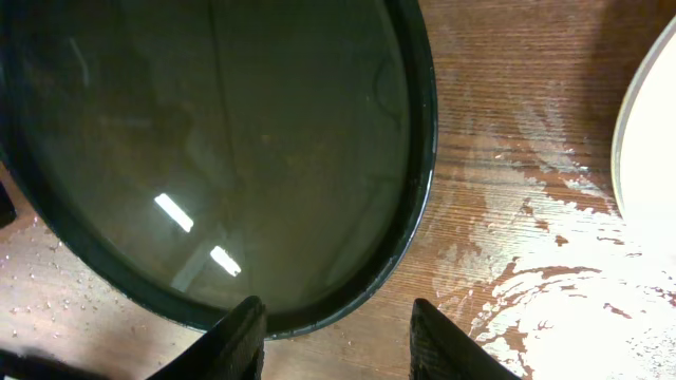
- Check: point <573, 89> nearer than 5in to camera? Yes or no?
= No
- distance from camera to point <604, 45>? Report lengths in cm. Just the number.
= 16.4
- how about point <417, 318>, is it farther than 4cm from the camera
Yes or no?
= Yes
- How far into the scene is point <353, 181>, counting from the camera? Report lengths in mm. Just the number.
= 230
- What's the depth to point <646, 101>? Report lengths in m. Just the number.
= 0.158
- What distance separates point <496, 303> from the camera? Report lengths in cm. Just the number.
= 23.3
